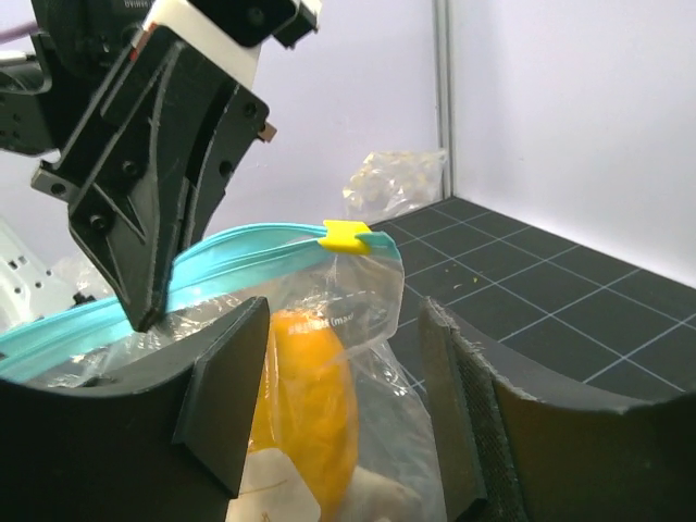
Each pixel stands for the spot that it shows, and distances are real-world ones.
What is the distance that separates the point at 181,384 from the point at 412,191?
0.86 meters

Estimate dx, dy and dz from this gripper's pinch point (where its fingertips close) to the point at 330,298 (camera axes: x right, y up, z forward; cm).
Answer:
(-0.5, 0.3, 2.0)

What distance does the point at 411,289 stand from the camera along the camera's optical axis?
670 mm

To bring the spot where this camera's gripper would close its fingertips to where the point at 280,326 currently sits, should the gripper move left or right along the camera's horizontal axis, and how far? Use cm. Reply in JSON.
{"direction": "left", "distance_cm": 2.3}

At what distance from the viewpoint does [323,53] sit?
30.57 inches

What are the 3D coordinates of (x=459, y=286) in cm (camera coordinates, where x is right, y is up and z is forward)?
(17.0, -4.0, 66.0)

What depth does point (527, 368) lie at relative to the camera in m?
0.09

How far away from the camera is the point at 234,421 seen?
0.11m

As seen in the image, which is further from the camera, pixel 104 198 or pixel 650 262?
pixel 650 262

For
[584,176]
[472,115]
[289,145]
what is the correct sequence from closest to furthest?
[584,176] → [289,145] → [472,115]

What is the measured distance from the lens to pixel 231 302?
15.6 cm

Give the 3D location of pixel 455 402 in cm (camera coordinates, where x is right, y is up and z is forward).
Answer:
(2.5, -3.4, 10.1)

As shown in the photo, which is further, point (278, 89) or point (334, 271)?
point (278, 89)

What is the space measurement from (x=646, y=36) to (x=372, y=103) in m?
0.46

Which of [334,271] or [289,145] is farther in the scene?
[289,145]

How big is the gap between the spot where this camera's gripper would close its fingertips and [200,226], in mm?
76

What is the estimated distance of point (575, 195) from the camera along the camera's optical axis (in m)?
0.72

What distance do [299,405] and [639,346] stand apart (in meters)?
0.50

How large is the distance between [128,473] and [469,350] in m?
0.07

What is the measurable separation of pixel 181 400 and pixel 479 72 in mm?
892

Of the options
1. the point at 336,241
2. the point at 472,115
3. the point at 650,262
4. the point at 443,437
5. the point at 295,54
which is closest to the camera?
the point at 443,437

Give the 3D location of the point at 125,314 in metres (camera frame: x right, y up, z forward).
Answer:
(-0.088, -0.021, 0.166)

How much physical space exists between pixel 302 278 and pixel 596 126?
0.66 metres

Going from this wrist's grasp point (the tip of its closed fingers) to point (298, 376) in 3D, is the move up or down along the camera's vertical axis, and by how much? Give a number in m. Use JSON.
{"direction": "down", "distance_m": 0.025}

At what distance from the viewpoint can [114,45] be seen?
0.23 m

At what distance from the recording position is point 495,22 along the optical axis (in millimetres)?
754

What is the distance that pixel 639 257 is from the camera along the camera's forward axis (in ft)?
2.10
